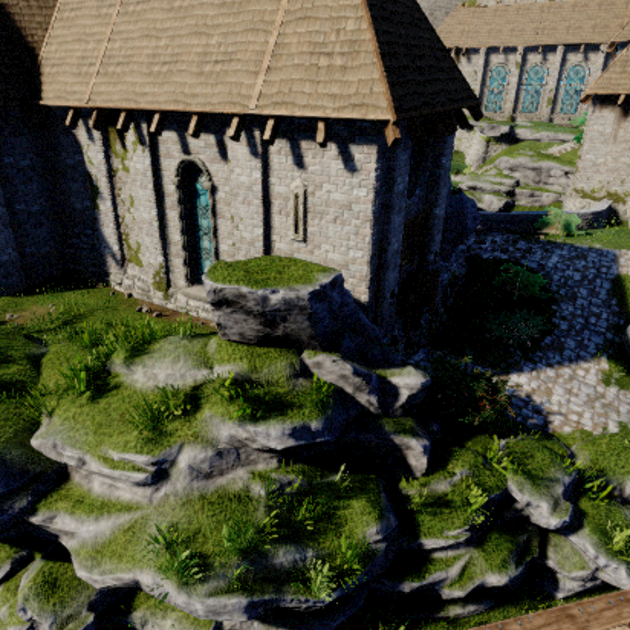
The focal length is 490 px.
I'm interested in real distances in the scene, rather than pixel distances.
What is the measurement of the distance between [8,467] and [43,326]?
6185 millimetres

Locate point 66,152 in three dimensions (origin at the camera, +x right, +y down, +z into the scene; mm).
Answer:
(-8342, -5448, 15896)

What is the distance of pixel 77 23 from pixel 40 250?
7.45m

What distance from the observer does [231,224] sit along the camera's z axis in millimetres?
13300

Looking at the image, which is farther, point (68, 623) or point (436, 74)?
point (436, 74)

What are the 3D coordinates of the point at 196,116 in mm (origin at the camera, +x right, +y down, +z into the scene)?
(-3019, -4999, 12146)

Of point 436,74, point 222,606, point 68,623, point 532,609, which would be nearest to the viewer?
point 222,606

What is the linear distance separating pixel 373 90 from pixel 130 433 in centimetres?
837

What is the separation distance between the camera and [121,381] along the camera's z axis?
33.3ft

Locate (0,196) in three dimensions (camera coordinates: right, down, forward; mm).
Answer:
(-10024, -3772, 15036)

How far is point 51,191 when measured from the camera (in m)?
16.7

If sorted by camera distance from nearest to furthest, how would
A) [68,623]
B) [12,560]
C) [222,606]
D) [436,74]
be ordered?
1. [222,606]
2. [68,623]
3. [12,560]
4. [436,74]

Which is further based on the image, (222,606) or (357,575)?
(357,575)

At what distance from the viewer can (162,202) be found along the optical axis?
573 inches

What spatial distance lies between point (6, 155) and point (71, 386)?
937 cm

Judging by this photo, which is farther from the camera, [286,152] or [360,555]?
[286,152]

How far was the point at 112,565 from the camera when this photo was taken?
28.3 feet

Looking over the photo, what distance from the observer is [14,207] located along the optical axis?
51.4 feet

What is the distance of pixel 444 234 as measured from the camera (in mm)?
18172

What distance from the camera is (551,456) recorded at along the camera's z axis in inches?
469

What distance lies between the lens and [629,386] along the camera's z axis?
16.5m

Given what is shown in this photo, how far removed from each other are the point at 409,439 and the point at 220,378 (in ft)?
13.9

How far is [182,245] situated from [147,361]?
5.49 meters
